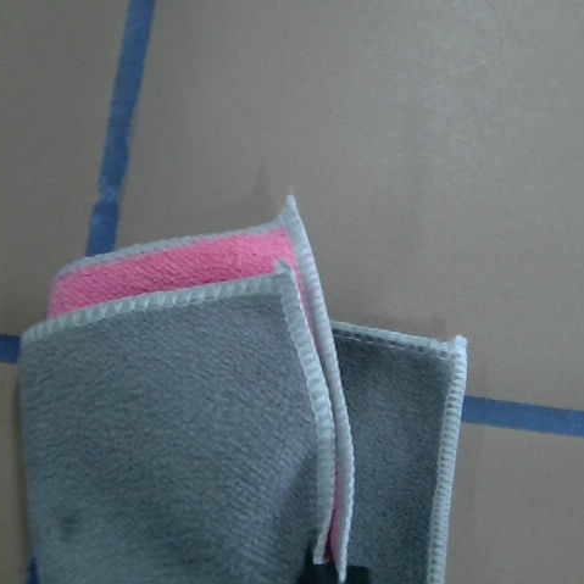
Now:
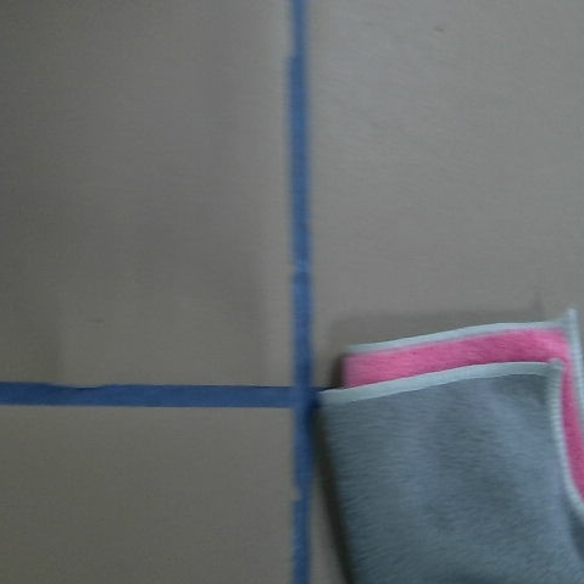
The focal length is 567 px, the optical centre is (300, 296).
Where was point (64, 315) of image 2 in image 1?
out of view
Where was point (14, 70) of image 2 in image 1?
out of view
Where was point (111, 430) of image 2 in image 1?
out of view
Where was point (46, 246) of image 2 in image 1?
out of view
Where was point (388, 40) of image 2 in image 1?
out of view
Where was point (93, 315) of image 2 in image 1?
out of view
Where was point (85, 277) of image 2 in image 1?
out of view
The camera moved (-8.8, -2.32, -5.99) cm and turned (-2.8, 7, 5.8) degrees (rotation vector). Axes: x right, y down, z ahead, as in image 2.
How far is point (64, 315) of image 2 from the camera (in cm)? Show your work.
Same point in image 1: out of view, so can't triangulate
Estimated depth ≈ 24.4 cm
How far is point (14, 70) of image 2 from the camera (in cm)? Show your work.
Same point in image 1: out of view, so can't triangulate
Estimated depth ≈ 24.7 cm
